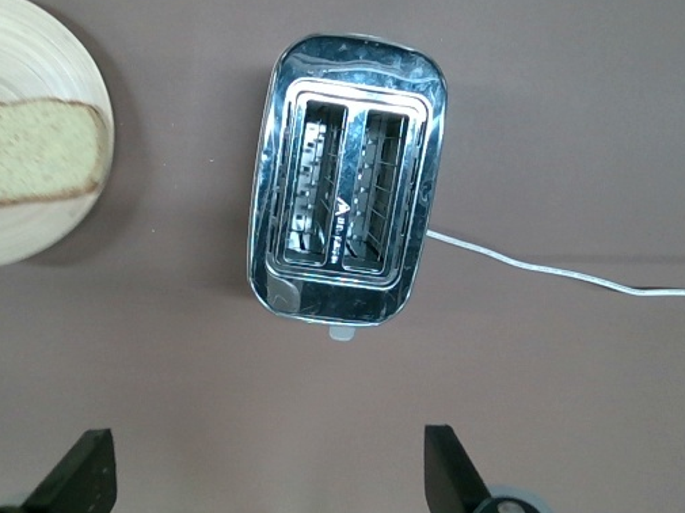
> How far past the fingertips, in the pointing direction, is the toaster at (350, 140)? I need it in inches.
11.6 inches.
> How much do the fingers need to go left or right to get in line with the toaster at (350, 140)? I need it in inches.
2.1 inches to the right.
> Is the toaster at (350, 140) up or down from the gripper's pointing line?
Up.
